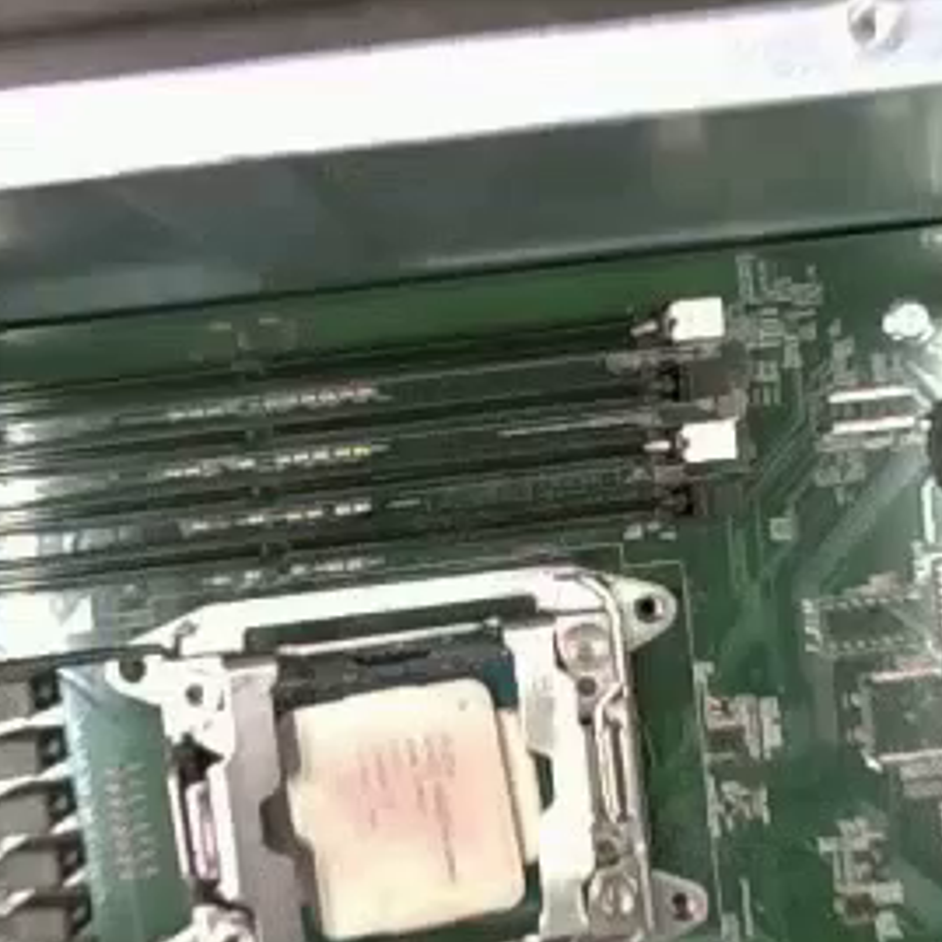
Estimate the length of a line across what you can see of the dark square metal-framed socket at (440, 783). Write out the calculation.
True span ~ 8.4 cm
Endpoints: (175, 814), (634, 761)
Span in pixels = sqrt((634 - 175)**2 + (814 - 761)**2) = 462 px
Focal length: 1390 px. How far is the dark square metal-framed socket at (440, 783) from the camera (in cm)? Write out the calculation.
Depth = focal length * true span / span in pixels = 1390 * 8.4 / 462 = 25.3 cm
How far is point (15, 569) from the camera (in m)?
0.25
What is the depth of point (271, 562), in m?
0.25
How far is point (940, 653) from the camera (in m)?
0.26
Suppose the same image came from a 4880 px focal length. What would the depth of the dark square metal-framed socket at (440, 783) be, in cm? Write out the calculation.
Depth = focal length * true span / span in pixels = 4880 * 8.4 / 462 = 88.7 cm
